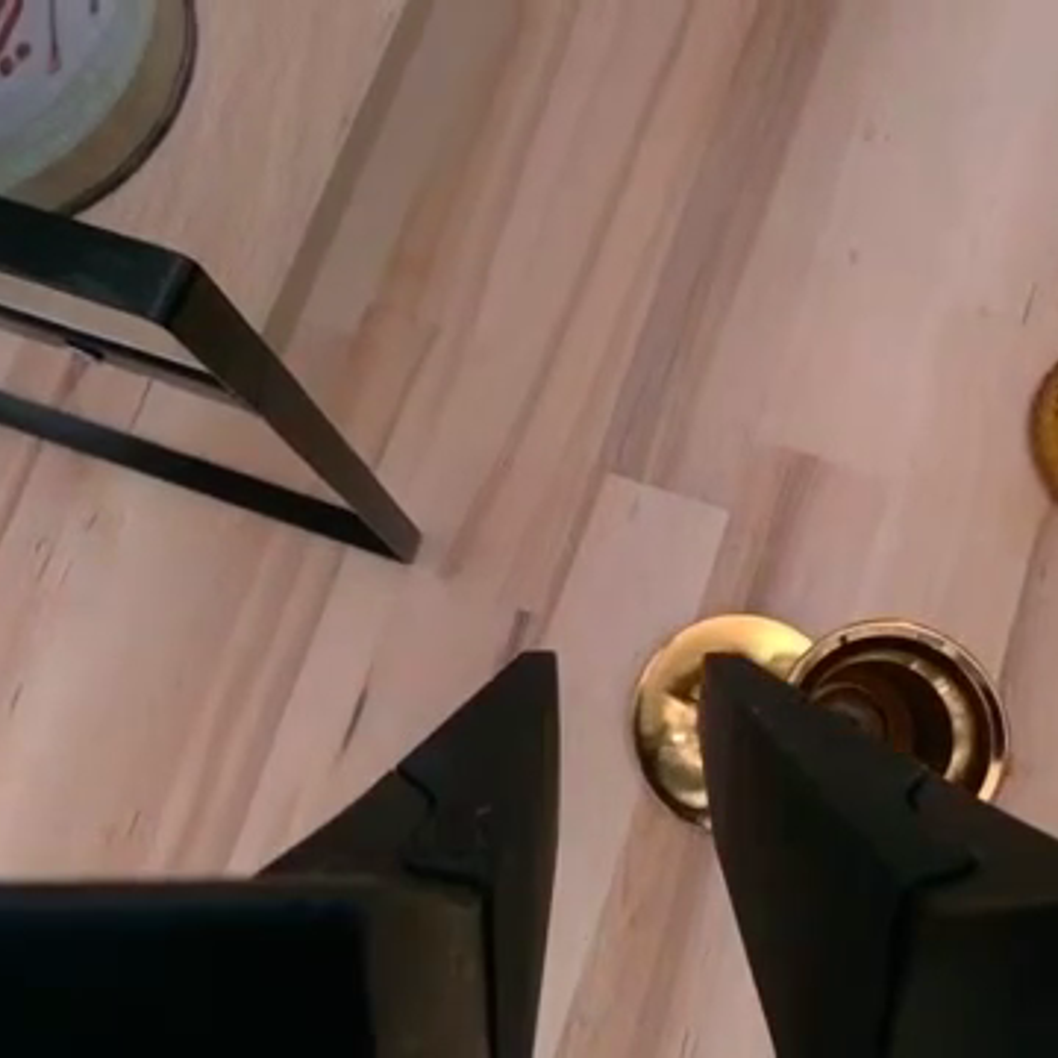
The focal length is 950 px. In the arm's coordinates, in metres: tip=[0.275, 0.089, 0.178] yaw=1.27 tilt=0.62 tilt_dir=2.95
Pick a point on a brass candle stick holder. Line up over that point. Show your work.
Brass candle stick holder: at (889, 674)
Where the gripper would land: (631, 764)
Error right in the picture ≈ 0.038 m
Error up in the picture ≈ 0.008 m
Picture right, in the arm's axes = (cos(yaw), sin(yaw)) = (cos(1.27), sin(1.27)) = (0.296, 0.955)
Picture up, in the arm's axes = (-sin(yaw), cos(yaw)) = (-0.955, 0.296)
Move = error right × picture right + error up × picture up = 0.038 × (0.296, 0.955) + 0.008 × (-0.955, 0.296) = (0.004, 0.039) m
Target = tip + move = (0.275, 0.089) + (0.004, 0.039) = (0.279, 0.128) m
Distance to move = √(0.004² + 0.039²) = 0.039 m
Already lined up (within 0.02 m)? 0.039 ≥ 0.02, so no
